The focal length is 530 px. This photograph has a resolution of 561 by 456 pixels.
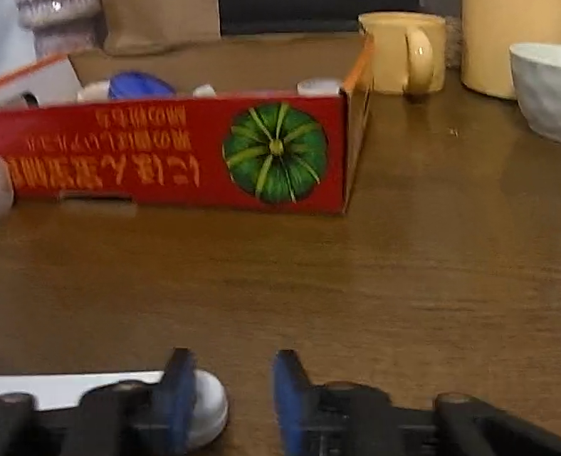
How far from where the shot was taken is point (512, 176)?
33.7 centimetres

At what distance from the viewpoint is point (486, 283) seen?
235mm

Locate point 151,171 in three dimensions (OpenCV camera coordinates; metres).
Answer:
(-0.077, -0.034, 0.308)

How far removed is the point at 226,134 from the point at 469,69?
0.362 m

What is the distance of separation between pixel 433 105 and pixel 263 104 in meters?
0.273

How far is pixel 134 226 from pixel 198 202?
4.0 centimetres

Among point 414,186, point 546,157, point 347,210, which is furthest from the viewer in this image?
point 546,157

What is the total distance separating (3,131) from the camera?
0.316 m

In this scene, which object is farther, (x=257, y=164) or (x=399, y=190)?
(x=399, y=190)

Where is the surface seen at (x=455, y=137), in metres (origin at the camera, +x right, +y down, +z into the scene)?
(0.142, -0.073, 0.408)

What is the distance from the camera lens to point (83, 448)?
7.1cm

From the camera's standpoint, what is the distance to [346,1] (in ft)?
2.000

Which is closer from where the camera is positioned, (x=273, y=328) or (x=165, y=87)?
(x=273, y=328)

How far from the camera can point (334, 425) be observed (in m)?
0.092

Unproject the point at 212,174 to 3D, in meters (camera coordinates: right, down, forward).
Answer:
(-0.039, -0.030, 0.300)

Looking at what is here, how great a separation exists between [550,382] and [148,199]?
0.246 meters

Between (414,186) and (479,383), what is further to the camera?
(414,186)

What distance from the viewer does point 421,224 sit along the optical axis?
287 millimetres

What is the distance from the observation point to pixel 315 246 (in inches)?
10.73

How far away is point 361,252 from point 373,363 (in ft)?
0.260

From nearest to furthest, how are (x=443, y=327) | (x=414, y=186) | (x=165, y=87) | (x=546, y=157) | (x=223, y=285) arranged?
(x=443, y=327) → (x=223, y=285) → (x=414, y=186) → (x=546, y=157) → (x=165, y=87)

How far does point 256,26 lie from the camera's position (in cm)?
65.1

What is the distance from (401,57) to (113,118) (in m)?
0.321
